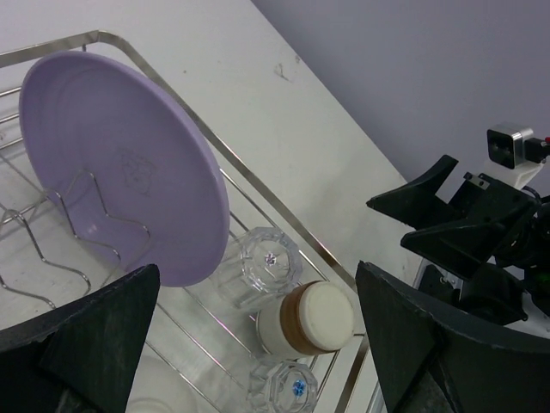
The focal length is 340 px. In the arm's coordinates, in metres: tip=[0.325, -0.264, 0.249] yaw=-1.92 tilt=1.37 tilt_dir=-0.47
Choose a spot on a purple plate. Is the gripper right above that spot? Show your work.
Purple plate: at (94, 116)
Spot straight below the gripper: (147, 335)
Gap right in the picture ≈ -0.090 m
Gap up in the picture ≈ 0.133 m
Picture right, in the arm's axes = (cos(yaw), sin(yaw)) = (cos(-1.92), sin(-1.92)) = (-0.342, -0.940)
Picture up, in the arm's axes = (-sin(yaw), cos(yaw)) = (0.940, -0.342)
Move = gap right · picture right + gap up · picture up = -0.090 · (-0.342, -0.940) + 0.133 · (0.940, -0.342) = (0.156, 0.039) m
New position = tip + move = (0.325, -0.264) + (0.156, 0.039) = (0.481, -0.225) m
Length of the move = √(0.156² + 0.039²) = 0.161 m
Lined up (within 0.02 m)? 0.161 ≥ 0.02, so no
